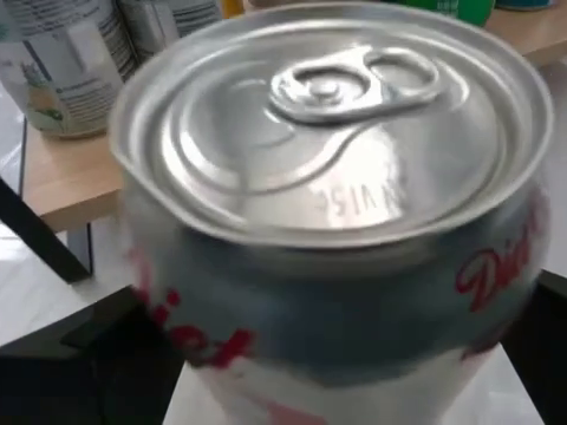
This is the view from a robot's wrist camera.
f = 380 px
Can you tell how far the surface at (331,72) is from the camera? Looks like 0.090m.
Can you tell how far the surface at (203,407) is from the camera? Looks like 0.145m.
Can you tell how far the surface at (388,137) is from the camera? Looks like 0.079m.
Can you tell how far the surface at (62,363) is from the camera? Looks like 0.053m.
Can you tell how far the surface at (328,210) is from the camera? Looks like 0.069m.
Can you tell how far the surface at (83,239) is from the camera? Looks like 0.202m.
